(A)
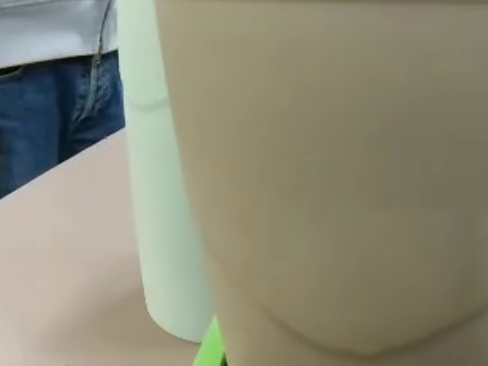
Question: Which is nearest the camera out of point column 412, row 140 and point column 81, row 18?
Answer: point column 412, row 140

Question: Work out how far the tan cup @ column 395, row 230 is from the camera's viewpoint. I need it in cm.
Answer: 6.6 centimetres

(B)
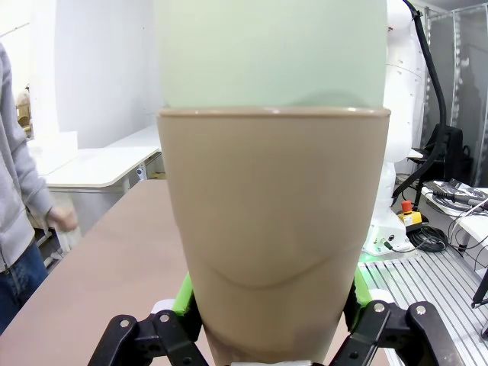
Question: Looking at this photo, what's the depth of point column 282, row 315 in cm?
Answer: 8.6 centimetres

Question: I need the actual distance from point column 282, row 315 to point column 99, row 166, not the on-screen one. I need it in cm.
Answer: 129.4 centimetres

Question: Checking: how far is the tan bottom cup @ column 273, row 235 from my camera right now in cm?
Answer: 7.3 centimetres

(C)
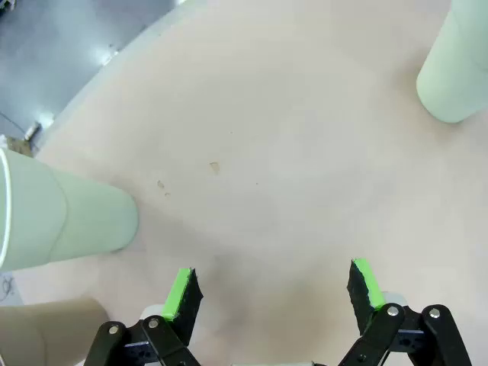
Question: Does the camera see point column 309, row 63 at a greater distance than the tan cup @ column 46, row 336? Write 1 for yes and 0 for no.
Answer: 1

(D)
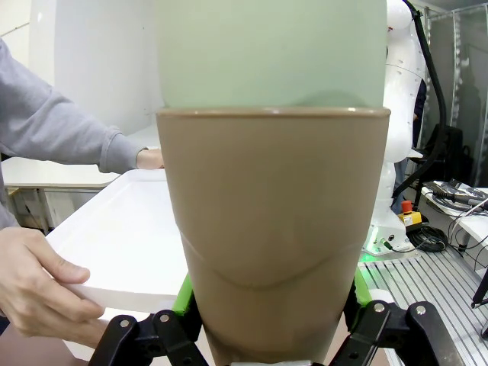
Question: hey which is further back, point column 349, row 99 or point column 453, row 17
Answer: point column 453, row 17

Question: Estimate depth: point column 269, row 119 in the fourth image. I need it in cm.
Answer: 6.1 centimetres

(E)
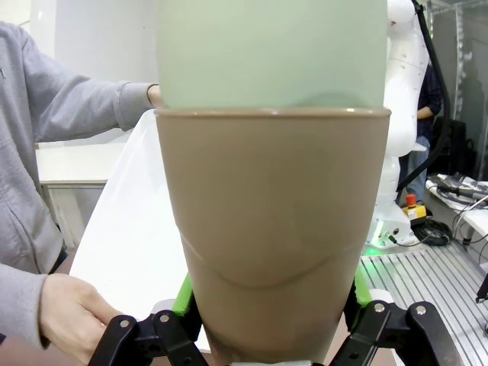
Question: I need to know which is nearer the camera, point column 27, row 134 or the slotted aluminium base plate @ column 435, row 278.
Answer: point column 27, row 134

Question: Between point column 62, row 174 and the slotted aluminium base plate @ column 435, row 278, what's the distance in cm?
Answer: 144.3 centimetres

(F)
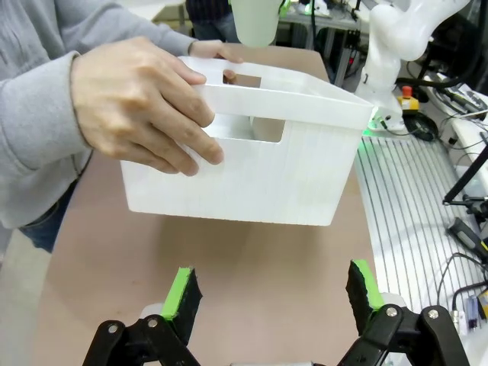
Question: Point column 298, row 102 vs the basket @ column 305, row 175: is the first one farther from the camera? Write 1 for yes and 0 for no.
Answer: 0

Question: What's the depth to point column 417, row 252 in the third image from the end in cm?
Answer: 74.9 centimetres

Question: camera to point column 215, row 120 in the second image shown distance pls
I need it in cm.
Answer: 6.4 centimetres

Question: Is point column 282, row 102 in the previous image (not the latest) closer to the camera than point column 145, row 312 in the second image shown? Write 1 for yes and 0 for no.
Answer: 1

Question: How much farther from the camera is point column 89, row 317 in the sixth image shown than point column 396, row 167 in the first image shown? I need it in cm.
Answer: 30.6 centimetres

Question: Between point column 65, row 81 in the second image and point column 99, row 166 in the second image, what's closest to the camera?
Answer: point column 99, row 166 in the second image

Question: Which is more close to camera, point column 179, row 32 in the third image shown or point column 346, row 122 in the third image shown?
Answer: point column 346, row 122 in the third image shown

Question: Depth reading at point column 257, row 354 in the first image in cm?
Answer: 9.0 centimetres

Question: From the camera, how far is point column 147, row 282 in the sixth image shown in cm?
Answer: 41.4 centimetres

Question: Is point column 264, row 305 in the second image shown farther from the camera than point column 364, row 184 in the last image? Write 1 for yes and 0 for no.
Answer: 0

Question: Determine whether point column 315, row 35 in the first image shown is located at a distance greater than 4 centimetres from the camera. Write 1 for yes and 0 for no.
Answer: 1

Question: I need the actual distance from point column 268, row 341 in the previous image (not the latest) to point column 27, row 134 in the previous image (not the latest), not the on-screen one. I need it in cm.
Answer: 58.6 centimetres

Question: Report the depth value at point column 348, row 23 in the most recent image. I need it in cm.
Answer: 158.7 centimetres

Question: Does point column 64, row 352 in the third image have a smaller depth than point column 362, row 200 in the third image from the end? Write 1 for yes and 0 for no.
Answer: 0

